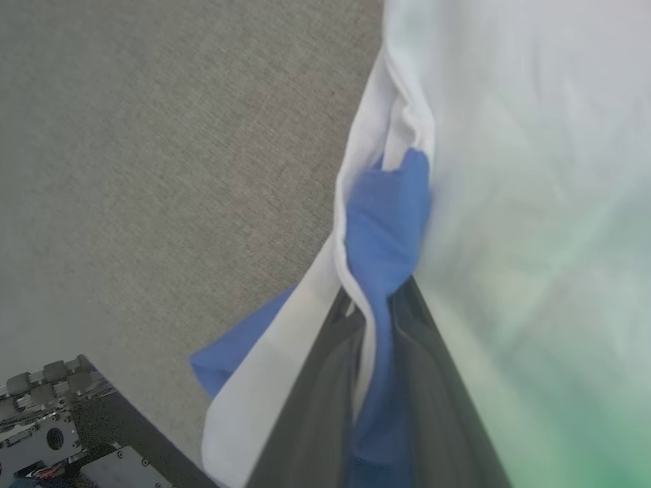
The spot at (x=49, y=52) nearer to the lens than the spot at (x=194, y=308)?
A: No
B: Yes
A
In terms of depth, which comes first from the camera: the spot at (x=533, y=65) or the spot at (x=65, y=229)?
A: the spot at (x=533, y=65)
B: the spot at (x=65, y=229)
A
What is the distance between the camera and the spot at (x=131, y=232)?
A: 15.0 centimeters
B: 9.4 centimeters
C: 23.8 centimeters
A
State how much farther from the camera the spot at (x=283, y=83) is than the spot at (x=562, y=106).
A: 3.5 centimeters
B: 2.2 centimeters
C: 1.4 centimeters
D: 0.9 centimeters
A
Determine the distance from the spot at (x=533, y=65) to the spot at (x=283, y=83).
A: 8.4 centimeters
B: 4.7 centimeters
A
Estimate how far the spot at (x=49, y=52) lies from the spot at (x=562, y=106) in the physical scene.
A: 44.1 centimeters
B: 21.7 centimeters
B
